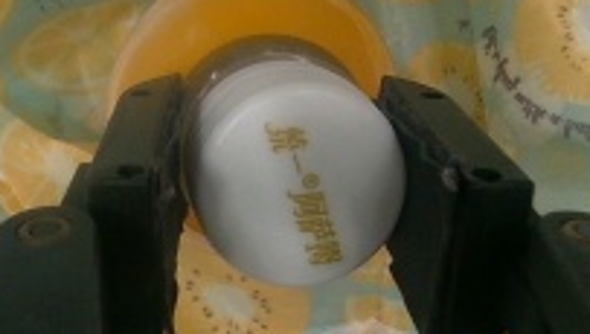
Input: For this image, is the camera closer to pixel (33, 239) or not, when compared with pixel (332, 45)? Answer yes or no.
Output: Yes
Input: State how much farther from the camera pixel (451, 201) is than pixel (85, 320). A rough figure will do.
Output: 0.02 m
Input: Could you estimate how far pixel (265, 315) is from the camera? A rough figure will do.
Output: 0.20 m
